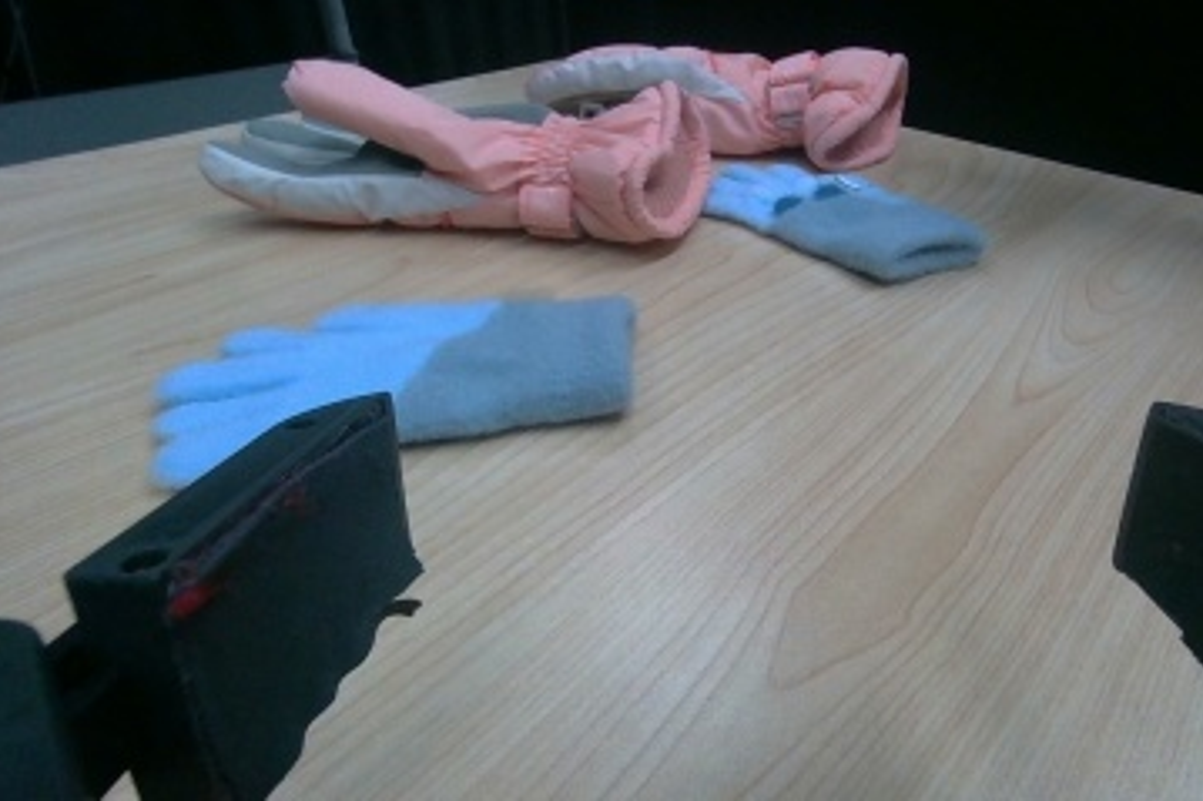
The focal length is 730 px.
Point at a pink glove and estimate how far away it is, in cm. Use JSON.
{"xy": [601, 175], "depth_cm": 27.4}
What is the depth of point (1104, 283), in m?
0.289
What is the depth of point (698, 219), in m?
0.332
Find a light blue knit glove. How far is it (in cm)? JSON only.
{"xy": [487, 366], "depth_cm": 21.2}
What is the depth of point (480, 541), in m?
0.172
